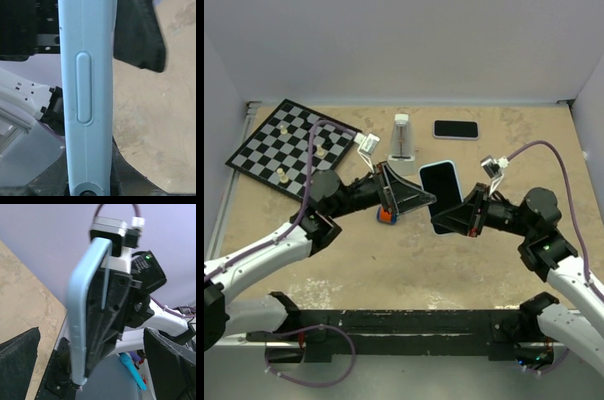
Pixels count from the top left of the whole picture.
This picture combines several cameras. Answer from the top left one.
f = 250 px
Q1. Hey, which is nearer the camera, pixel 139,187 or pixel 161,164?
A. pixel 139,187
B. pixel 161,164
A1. A

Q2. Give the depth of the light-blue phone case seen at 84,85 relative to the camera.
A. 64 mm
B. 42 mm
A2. A

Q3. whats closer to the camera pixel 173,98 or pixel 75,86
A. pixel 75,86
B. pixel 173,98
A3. A

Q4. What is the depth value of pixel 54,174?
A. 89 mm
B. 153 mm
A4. A

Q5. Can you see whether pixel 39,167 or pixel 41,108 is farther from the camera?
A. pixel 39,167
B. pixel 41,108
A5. A

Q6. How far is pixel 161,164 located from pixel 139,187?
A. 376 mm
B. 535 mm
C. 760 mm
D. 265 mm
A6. A

